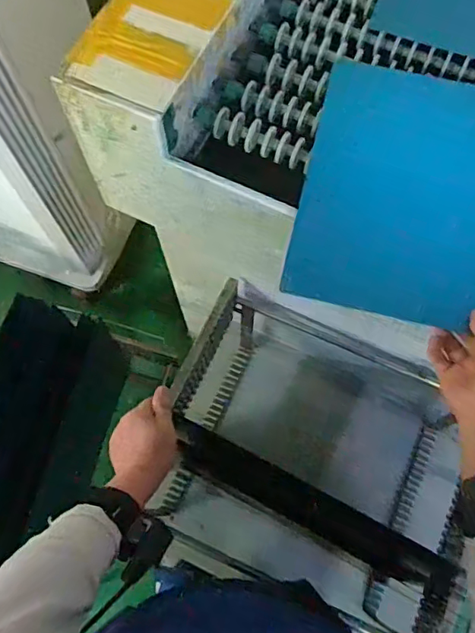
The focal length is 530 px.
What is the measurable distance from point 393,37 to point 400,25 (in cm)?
2.8

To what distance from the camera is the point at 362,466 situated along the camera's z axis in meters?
1.04

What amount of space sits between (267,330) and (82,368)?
1.452ft

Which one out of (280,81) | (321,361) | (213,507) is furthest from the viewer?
(321,361)

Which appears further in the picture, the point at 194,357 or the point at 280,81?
the point at 194,357

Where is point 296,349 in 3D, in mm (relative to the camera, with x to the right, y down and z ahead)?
(122, 70, 1100)

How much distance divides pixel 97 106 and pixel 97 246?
864mm

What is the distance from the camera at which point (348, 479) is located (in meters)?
1.03

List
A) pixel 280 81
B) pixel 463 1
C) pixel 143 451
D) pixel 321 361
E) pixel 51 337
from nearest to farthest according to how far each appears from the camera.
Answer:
pixel 143 451 < pixel 280 81 < pixel 463 1 < pixel 321 361 < pixel 51 337

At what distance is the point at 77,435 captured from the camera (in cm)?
120.7

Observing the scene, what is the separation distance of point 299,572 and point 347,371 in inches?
15.49

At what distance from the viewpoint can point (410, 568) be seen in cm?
77.7

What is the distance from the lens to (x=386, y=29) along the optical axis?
2.480 feet

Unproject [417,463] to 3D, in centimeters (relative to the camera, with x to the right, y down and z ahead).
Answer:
(34.7, 28.4, 100.9)

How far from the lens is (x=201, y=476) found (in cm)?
99.5

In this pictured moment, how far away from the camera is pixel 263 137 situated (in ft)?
2.29

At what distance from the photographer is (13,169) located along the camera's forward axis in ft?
3.68

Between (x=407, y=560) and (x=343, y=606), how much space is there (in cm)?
21.2

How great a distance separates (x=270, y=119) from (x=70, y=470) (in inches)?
34.34

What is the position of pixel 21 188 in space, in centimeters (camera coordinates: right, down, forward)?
(-47.8, -28.3, 119.4)

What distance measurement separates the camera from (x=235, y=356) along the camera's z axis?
1.10 meters

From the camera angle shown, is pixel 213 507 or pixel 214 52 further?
pixel 213 507

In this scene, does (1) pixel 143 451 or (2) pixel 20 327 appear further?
(2) pixel 20 327
